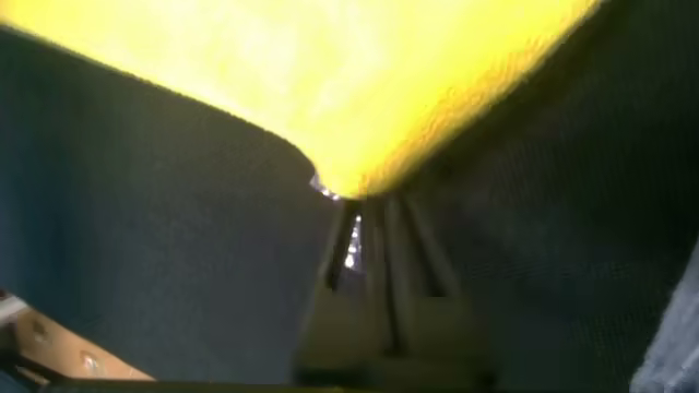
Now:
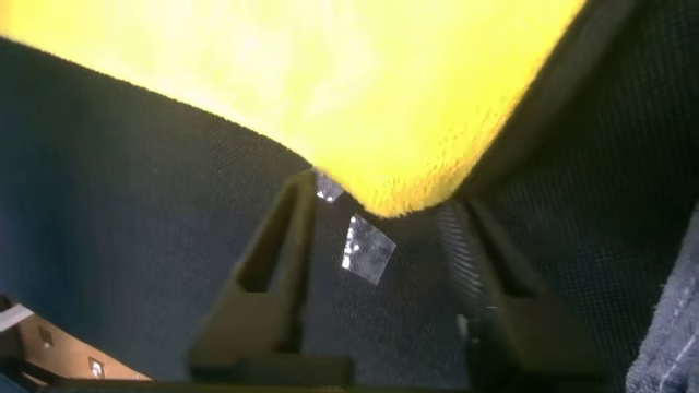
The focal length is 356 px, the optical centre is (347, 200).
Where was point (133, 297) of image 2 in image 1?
[132, 291]
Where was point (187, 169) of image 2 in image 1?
[190, 163]
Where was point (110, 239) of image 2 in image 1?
[110, 232]
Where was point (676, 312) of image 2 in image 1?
[684, 320]
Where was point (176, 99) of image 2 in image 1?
[181, 93]
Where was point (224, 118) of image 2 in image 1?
[230, 113]
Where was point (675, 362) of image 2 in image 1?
[682, 370]
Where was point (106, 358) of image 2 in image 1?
[102, 353]
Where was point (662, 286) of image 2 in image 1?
[671, 292]
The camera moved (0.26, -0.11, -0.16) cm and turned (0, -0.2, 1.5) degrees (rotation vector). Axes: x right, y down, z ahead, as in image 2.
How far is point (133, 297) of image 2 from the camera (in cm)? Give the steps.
In image 1: (132, 291)
Lens distortion: small
With the camera's turn undone = (132, 291) rotated by (0, 0.2, -1.5) degrees = (136, 296)
Disparity in x = 136 - 133 = 3 px, too small to triangulate
Estimated depth: about 22.2 cm
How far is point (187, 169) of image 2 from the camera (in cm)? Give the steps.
In image 1: (190, 163)
Lens distortion: small
With the camera's turn undone = (190, 163) rotated by (0, 0.2, -1.5) degrees = (191, 167)
Disparity in x = 191 - 187 = 4 px, too small to triangulate
Estimated depth: about 16.8 cm
